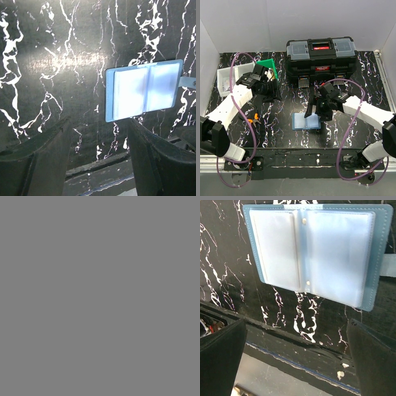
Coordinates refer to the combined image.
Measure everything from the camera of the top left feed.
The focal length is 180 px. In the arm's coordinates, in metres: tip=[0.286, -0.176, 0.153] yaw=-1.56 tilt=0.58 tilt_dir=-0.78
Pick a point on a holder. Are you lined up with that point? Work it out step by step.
Holder: at (129, 93)
Going straight down, the gripper lands at: (61, 72)
Offset right in the image ≈ 0.114 m
Offset up in the image ≈ -0.051 m
Image right, in the arm's axes = (cos(yaw), sin(yaw)) = (cos(-1.56), sin(-1.56)) = (0.011, -1.000)
Image up, in the arm's axes = (-sin(yaw), cos(yaw)) = (1.000, 0.011)
Move = offset right * image right + offset up * image up = 0.114 * (0.011, -1.000) + (-0.051) * (1.000, 0.011) = (-0.050, -0.115) m
Goal = tip + move = (0.286, -0.176) + (-0.050, -0.115) = (0.236, -0.291) m
Length of the move = sqrt((-0.050)^2 + (-0.115)^2) = 0.125 m
Lined up (within 0.02 m)? 0.125 >= 0.02, so no
